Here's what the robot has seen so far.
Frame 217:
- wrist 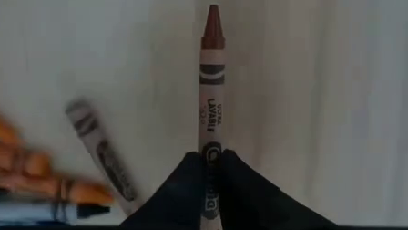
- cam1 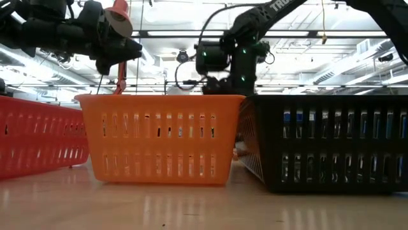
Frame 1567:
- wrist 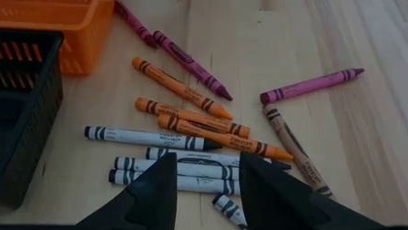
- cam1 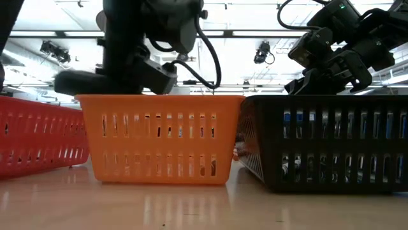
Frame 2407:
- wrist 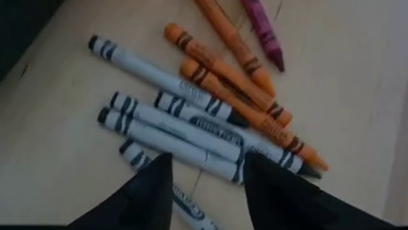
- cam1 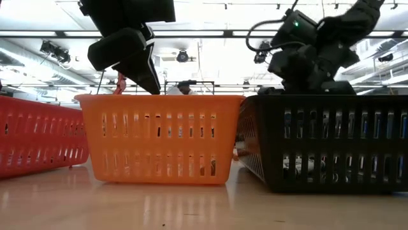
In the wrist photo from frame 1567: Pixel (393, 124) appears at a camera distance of 223 mm.
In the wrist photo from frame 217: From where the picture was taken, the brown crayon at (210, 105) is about 97 mm away.
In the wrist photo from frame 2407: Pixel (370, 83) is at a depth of 186 mm.
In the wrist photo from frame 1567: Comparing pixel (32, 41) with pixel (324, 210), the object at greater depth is pixel (32, 41).
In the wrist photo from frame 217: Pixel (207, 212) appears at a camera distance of 103 mm.
